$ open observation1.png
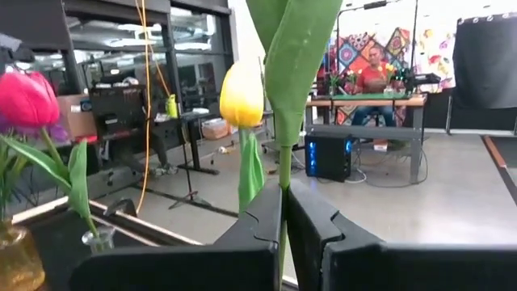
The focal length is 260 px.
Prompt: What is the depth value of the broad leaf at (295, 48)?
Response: Approx. 0.09 meters.

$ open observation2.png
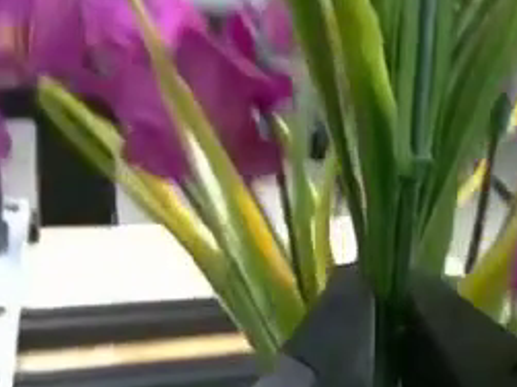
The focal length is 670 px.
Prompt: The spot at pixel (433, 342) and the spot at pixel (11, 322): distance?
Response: Approx. 0.35 meters.

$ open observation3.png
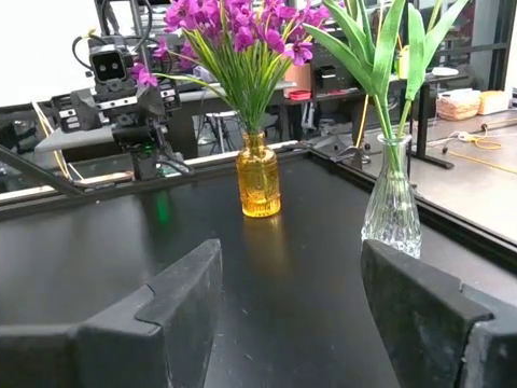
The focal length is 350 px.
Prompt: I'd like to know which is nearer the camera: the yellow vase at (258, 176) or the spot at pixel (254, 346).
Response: The spot at pixel (254, 346).

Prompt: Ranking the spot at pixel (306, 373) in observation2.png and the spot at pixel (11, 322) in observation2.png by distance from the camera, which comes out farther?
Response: The spot at pixel (11, 322) in observation2.png.

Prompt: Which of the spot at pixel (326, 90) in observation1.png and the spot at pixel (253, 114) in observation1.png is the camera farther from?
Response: The spot at pixel (326, 90) in observation1.png.

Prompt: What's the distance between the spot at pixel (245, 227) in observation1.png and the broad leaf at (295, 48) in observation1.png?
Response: Approx. 0.06 meters.

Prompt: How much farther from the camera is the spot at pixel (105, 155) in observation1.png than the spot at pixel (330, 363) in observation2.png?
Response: 3.15 meters.

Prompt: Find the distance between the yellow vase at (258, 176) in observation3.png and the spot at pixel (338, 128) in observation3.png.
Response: Approx. 3.13 meters.

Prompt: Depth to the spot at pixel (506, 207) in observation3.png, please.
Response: Approx. 2.31 meters.

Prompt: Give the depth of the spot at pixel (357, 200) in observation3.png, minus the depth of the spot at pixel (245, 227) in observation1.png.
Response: 0.52 meters.

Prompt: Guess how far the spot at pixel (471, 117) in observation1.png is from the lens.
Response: Approx. 4.15 meters.

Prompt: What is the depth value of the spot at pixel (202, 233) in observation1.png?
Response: Approx. 2.14 meters.

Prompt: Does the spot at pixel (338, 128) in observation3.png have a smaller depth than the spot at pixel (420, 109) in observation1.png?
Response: No.

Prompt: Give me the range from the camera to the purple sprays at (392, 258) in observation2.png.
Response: Approx. 0.10 meters.

